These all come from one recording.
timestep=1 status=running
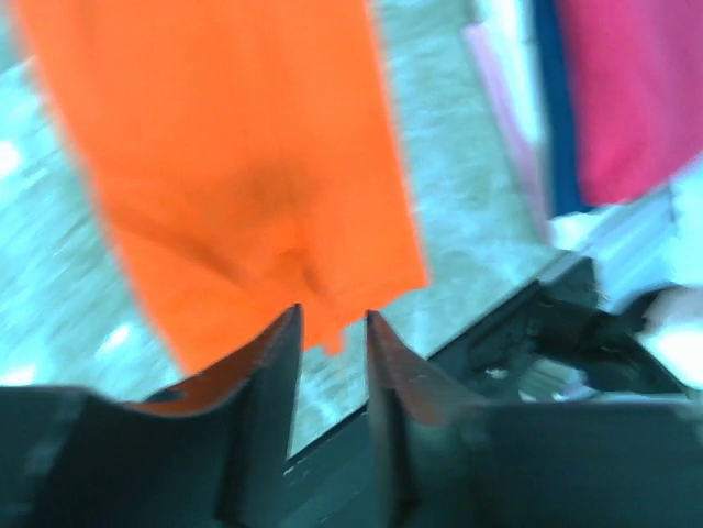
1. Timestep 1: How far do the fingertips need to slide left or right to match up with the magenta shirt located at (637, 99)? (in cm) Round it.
right 21
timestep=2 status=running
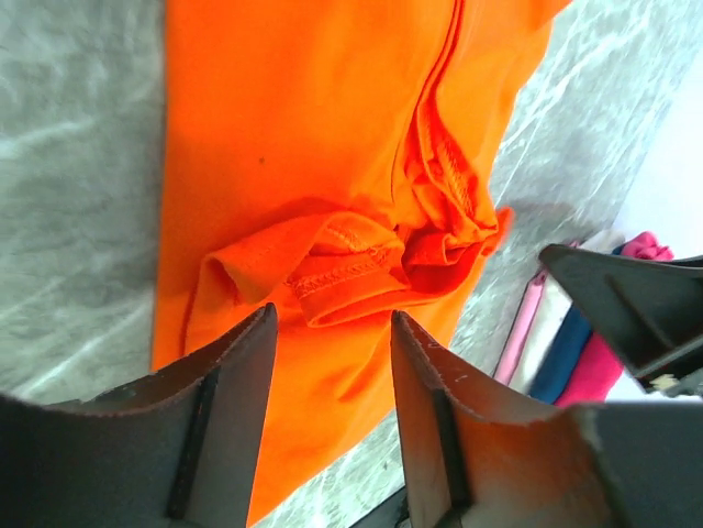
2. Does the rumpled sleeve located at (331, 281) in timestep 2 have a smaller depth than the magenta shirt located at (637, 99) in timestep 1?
Yes
